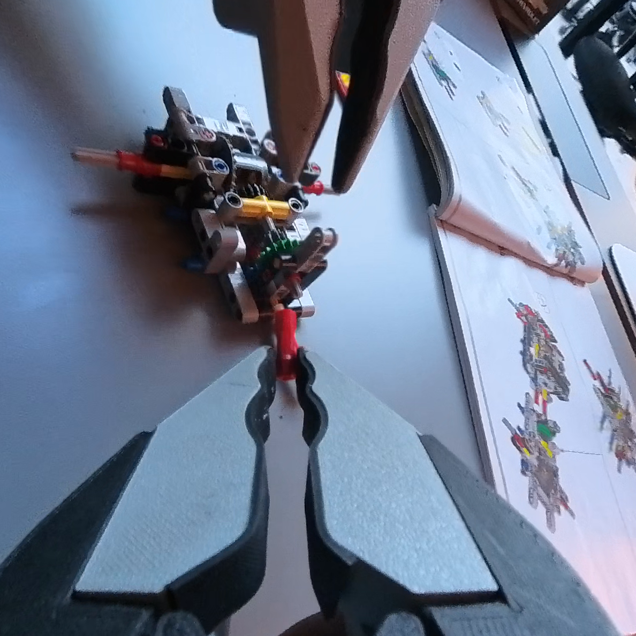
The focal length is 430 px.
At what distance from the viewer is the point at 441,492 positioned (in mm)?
78

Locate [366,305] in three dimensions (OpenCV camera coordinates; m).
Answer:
(0.025, -0.002, 0.238)

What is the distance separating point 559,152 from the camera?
1.772ft

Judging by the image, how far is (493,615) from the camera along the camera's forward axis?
0.185ft

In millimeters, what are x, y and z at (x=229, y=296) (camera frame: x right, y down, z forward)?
(-37, -5, 176)

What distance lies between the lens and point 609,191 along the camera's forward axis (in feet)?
1.942

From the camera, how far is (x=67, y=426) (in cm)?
12.8

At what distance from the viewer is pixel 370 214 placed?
279 millimetres

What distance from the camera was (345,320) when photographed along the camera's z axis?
22.3cm

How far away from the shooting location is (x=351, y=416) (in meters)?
0.100

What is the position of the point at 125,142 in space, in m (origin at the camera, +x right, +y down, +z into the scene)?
(-0.085, -0.072, 0.198)

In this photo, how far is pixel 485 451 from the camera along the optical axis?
232mm

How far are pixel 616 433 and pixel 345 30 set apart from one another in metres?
0.315
